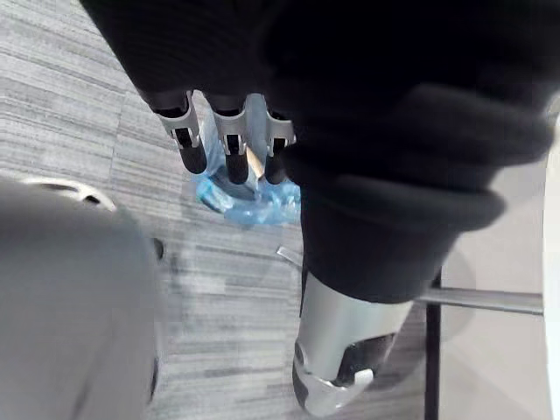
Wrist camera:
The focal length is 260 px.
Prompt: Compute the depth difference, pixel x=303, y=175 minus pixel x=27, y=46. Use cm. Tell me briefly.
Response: Estimated -40.6 cm.

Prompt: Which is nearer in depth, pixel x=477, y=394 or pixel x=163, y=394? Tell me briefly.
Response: It looks like pixel x=163, y=394 is nearer.

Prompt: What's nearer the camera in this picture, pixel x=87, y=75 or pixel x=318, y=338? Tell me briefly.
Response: That would be pixel x=318, y=338.

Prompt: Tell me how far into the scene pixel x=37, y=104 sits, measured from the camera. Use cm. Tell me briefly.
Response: Depth: 47.4 cm.

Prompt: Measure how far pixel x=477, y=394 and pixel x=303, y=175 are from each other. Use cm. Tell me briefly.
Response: It's about 114.8 cm.

